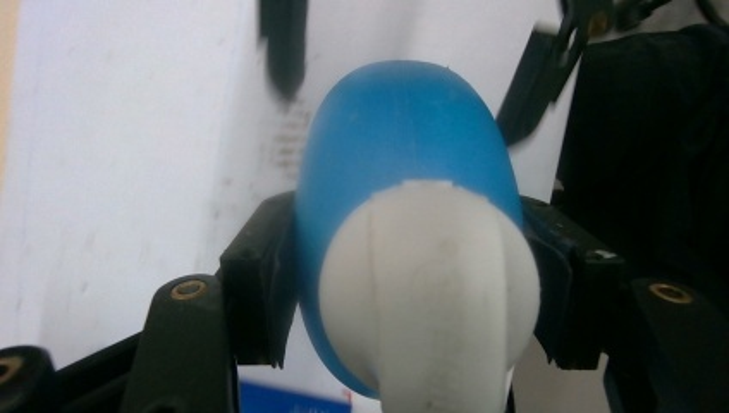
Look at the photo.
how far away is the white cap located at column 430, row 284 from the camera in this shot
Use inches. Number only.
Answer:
2.2
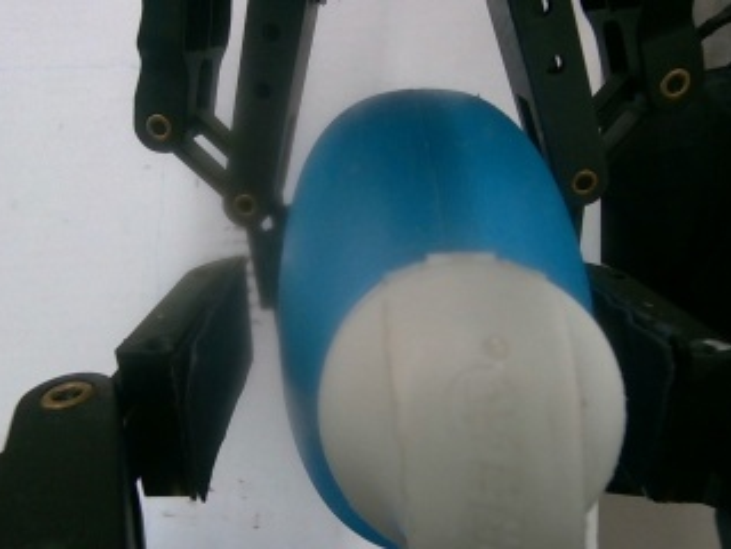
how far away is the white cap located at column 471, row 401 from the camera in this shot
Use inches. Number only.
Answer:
2.3
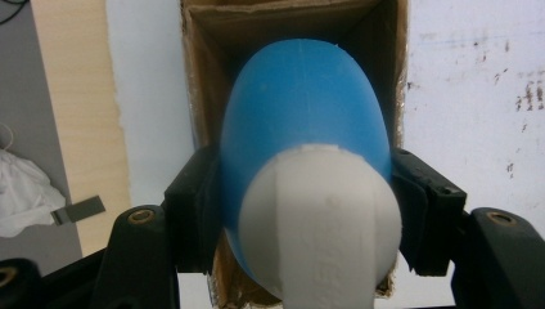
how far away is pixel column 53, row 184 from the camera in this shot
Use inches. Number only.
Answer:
40.3
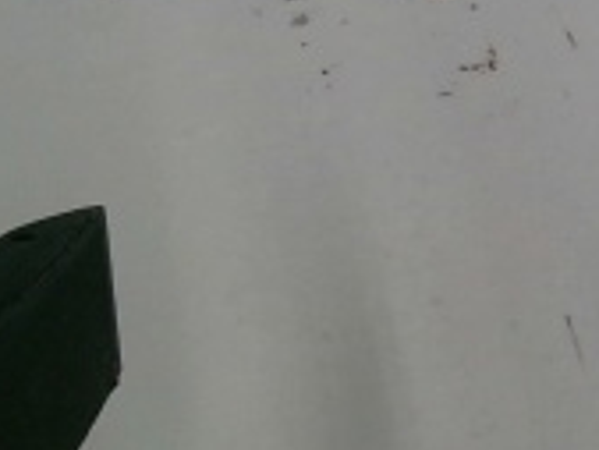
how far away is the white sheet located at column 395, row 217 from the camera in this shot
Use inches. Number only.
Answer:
9.5
